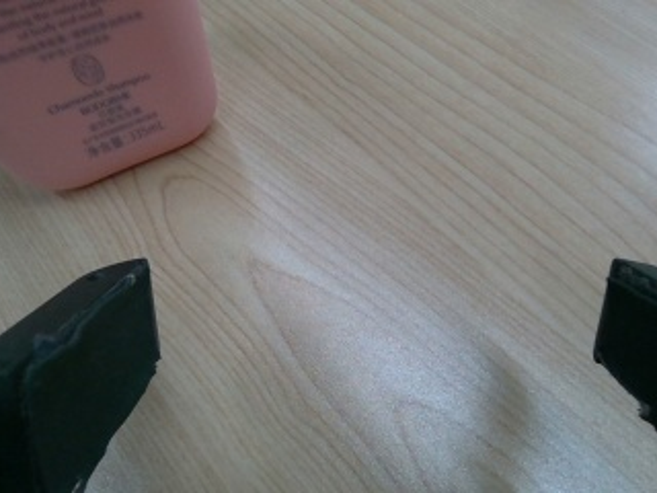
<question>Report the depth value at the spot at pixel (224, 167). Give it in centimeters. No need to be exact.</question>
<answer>15 centimeters</answer>
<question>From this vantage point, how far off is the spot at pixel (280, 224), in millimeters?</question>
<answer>139 millimeters</answer>
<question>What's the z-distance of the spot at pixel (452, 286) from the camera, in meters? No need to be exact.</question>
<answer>0.13 meters</answer>
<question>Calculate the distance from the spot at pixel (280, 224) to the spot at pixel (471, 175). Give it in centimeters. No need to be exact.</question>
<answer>7 centimeters</answer>
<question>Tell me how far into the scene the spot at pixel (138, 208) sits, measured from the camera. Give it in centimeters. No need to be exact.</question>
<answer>14 centimeters</answer>
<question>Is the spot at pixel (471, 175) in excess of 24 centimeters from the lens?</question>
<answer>no</answer>
